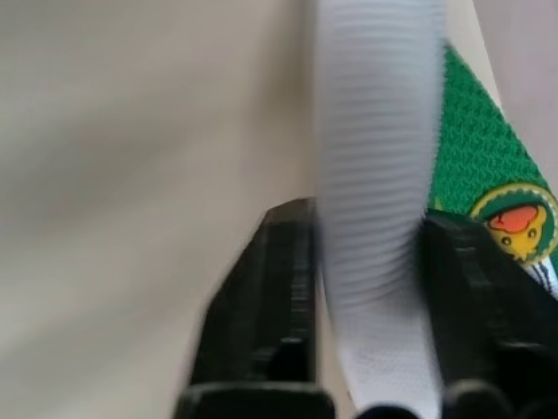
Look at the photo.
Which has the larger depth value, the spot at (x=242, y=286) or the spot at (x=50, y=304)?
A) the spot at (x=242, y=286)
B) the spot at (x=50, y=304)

B)

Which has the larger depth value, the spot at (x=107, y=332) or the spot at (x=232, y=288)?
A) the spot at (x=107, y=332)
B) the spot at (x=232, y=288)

A)

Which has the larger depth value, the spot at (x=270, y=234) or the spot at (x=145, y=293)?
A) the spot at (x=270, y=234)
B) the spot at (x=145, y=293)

B)

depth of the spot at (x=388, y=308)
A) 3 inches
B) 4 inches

B)

